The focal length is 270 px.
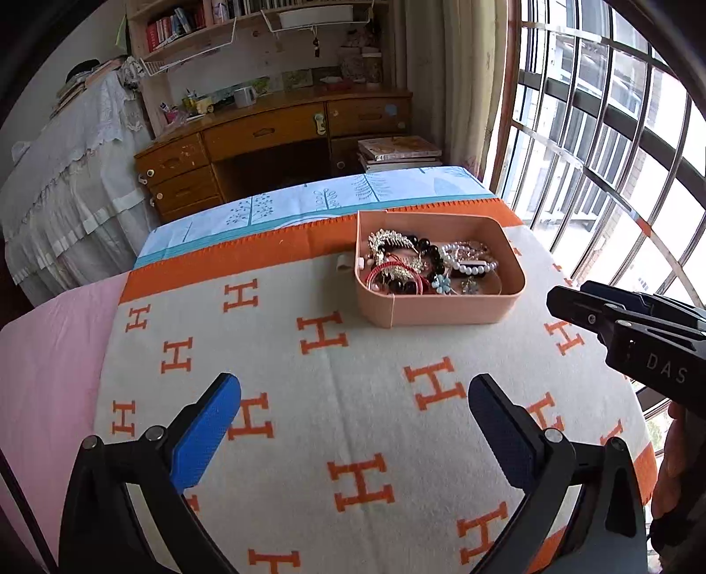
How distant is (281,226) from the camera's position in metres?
0.389

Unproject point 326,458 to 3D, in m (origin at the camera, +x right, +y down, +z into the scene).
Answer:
(-0.020, 0.130, 0.194)

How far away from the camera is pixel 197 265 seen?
1.145 feet

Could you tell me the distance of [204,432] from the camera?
0.247ft

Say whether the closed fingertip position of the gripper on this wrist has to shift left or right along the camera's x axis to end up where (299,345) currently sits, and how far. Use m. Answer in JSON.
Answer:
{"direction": "left", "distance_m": 0.051}

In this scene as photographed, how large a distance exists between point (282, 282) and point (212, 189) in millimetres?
972

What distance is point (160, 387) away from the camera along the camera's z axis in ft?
0.772

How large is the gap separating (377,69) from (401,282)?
3.814ft

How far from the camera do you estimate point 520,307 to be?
268 mm

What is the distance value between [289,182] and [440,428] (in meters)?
1.411

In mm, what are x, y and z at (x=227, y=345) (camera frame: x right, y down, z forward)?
(-133, 49, 266)

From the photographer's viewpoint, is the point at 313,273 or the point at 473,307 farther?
the point at 313,273

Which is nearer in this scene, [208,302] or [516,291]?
[516,291]

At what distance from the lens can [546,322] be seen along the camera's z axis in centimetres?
25.2

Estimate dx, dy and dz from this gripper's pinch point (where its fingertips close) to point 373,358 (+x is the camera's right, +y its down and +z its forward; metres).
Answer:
(0.020, 0.020, 0.117)

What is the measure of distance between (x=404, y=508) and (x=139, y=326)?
37.7cm

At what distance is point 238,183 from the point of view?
1.161m

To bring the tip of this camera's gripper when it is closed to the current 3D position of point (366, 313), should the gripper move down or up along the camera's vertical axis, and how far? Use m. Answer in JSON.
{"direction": "up", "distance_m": 0.021}

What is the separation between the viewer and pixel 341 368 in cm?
24.5

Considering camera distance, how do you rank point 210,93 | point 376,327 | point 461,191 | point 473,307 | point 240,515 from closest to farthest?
point 240,515, point 473,307, point 376,327, point 461,191, point 210,93

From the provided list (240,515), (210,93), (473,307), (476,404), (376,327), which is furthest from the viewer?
(210,93)

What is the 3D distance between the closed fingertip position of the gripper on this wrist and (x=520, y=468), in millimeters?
90

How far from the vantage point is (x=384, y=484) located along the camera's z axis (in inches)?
6.99

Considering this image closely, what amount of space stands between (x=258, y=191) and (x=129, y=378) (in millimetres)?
1275

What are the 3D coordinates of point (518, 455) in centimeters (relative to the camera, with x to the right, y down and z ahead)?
(5.3, 4.9, 6.4)

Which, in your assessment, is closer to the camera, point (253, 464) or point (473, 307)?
point (253, 464)

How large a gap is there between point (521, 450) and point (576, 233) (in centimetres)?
175.6
